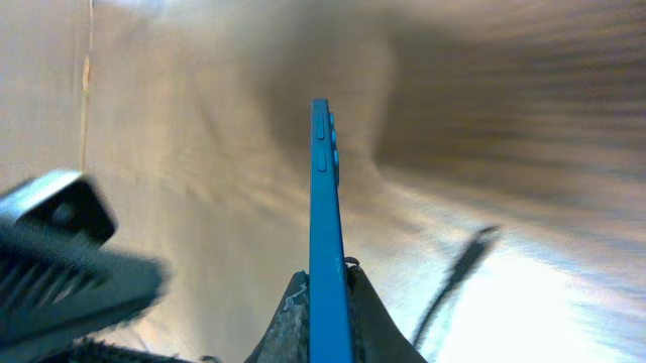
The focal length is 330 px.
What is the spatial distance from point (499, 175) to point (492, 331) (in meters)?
0.08

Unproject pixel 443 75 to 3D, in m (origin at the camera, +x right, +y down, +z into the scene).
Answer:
(0.072, -0.061, 0.191)

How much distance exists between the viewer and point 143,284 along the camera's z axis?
9.1cm

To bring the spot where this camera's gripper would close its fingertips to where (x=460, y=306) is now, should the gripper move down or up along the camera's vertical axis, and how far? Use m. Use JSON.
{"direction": "down", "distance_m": 0.036}

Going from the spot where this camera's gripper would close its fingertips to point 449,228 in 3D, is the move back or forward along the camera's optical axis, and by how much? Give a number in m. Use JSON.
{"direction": "forward", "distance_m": 0.092}

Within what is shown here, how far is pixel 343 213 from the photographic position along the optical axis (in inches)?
9.25

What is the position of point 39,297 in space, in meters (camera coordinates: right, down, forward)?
(-0.082, 0.035, 0.095)

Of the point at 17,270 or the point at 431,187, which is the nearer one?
the point at 17,270

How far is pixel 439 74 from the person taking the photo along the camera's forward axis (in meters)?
0.19

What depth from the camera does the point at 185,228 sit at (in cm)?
38.6

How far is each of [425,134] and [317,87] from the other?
9.8cm

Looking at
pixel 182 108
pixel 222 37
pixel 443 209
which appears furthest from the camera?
pixel 182 108

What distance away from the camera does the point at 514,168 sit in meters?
0.17

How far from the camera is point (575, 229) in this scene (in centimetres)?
14.9

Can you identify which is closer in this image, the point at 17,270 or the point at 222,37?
the point at 17,270

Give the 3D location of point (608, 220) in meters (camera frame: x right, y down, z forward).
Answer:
(0.126, 0.018, 0.142)

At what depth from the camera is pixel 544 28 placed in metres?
0.16

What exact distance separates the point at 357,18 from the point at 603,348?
229 millimetres

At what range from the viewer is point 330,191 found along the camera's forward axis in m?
0.10

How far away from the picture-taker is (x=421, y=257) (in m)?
0.20

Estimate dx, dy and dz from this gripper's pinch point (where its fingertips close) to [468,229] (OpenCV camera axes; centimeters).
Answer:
(8.2, -0.8, 8.5)

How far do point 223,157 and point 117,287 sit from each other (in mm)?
257

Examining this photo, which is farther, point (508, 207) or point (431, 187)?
point (431, 187)

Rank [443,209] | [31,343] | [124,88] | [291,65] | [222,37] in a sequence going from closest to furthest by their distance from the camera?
[31,343] < [443,209] < [291,65] < [222,37] < [124,88]

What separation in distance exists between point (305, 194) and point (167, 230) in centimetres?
24.6

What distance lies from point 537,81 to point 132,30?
1.854 ft

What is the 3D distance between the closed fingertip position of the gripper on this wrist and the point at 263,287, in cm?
21.1
